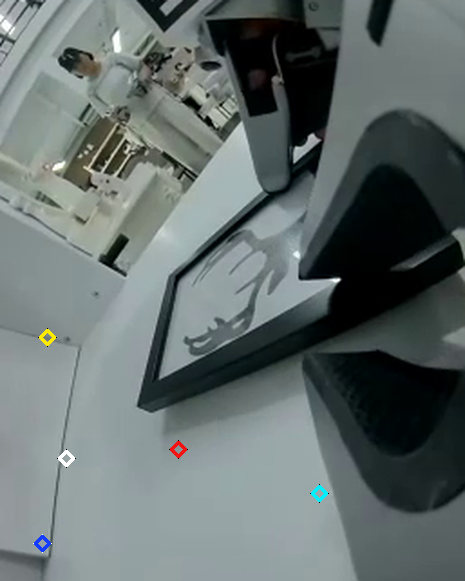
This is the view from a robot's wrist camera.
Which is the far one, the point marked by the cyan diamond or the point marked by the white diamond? the point marked by the white diamond
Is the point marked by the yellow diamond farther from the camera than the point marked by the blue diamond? yes
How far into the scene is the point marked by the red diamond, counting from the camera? 17.0 cm
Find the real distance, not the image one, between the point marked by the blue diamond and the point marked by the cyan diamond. 32.9 cm
